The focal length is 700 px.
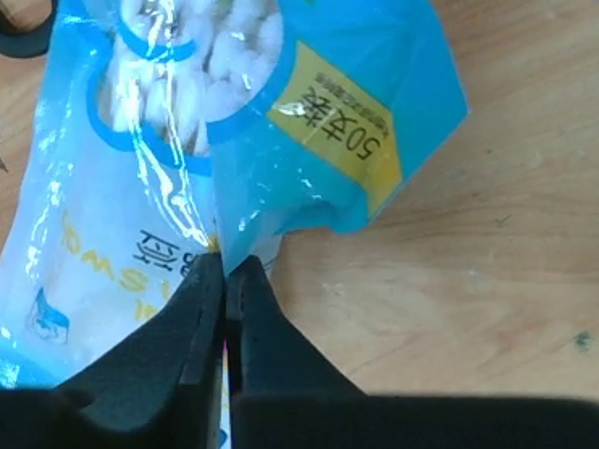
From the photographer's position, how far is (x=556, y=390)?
16.1cm

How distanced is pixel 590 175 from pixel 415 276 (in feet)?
0.140

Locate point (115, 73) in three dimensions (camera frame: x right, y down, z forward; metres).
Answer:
(-0.037, -0.030, 0.135)

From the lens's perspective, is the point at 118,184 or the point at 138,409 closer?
the point at 138,409

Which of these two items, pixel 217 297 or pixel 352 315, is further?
pixel 352 315

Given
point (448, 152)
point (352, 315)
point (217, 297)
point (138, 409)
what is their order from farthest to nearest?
point (352, 315) → point (448, 152) → point (217, 297) → point (138, 409)

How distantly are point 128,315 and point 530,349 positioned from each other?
9.2 cm

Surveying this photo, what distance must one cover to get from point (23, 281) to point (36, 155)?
0.124 ft

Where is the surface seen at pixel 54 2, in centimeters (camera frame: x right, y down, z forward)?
(-5.5, -5.0, 15.1)

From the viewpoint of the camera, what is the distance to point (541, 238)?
14.7 centimetres

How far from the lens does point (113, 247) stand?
155mm

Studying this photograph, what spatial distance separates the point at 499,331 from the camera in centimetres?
15.9

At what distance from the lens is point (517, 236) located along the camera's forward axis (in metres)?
0.148

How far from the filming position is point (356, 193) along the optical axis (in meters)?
0.132

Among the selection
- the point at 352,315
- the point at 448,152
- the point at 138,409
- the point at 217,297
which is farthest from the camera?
the point at 352,315

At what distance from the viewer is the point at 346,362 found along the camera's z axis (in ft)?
0.574

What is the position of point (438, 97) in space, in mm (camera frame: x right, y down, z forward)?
(26, -24, 130)

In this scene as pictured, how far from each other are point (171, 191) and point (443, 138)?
55 millimetres

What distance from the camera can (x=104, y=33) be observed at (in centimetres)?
13.2

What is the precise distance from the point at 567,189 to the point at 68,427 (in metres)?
0.124

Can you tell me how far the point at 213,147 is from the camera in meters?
0.131

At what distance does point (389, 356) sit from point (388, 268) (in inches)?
0.93

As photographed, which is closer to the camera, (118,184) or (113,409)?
(113,409)
